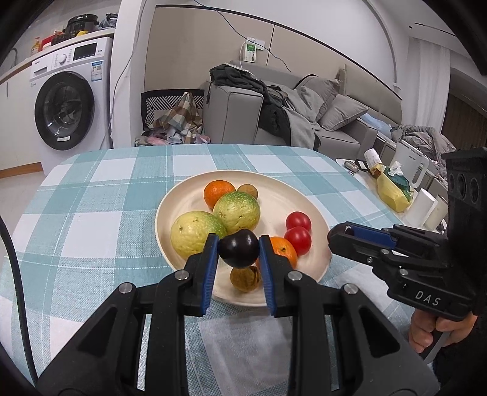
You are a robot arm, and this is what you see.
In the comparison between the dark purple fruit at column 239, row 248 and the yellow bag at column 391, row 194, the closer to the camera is the dark purple fruit.
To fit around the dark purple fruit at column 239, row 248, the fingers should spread 2.5 cm.
